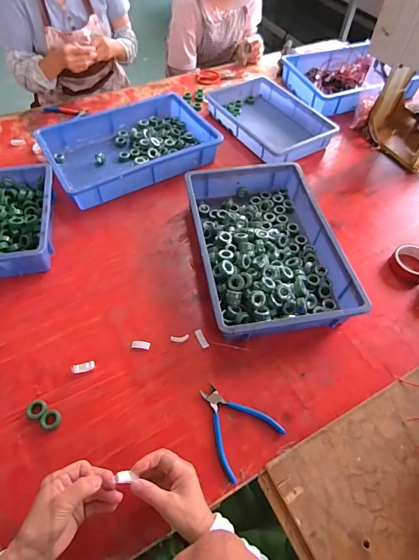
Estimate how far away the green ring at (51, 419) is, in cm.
55.1
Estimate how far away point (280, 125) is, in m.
1.04
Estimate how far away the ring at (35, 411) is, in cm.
56.0
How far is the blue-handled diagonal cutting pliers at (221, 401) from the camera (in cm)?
56.2
